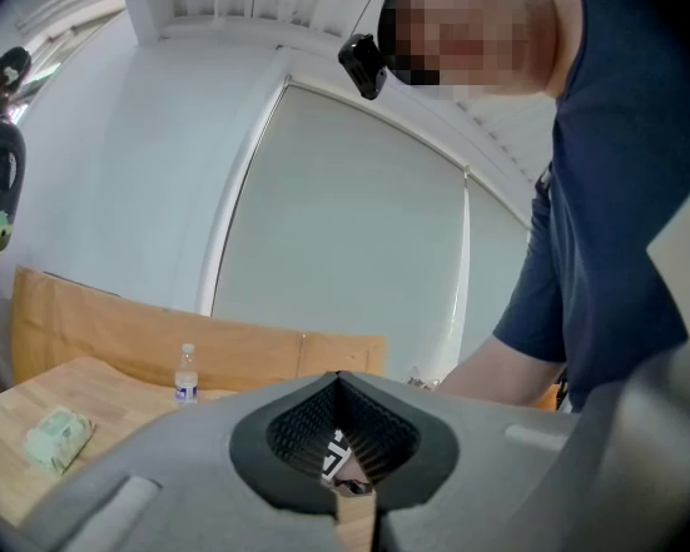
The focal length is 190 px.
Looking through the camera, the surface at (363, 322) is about 112 cm away.
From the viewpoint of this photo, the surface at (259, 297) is 89 cm away.
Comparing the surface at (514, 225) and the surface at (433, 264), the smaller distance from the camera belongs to the surface at (433, 264).
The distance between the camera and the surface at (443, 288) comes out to 140 cm.
